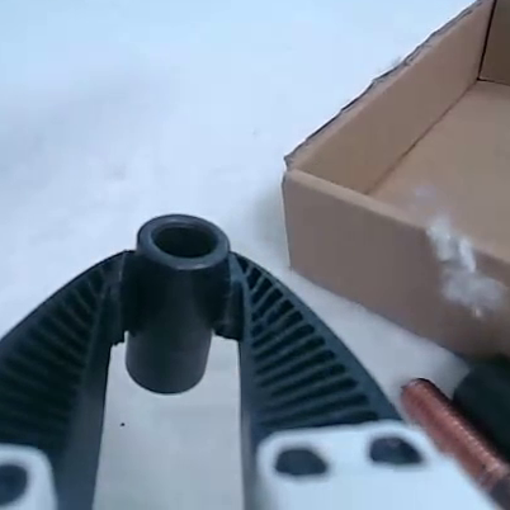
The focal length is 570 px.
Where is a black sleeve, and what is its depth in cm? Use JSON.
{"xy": [174, 325], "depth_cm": 11.7}
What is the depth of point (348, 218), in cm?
15.6
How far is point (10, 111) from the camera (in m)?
0.34
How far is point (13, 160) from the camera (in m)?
0.29
